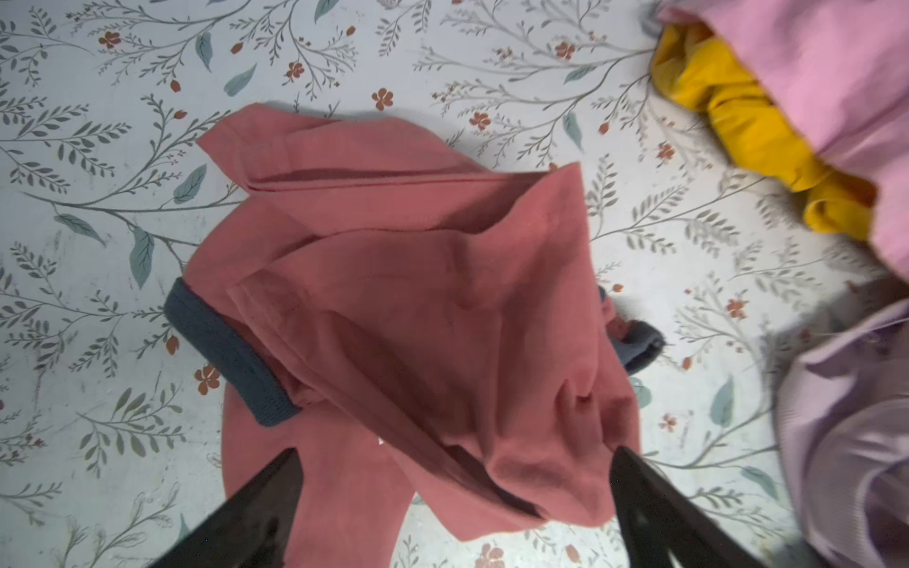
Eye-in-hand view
In which direction, left or right, would the cloth @ (822,52) travel across the frame if it were brought toward the middle? Answer: left
Which half of the picture would contain the part of the cloth @ (822,52), left or right, after a flip that keeps the left and right edges where they are? Answer: right
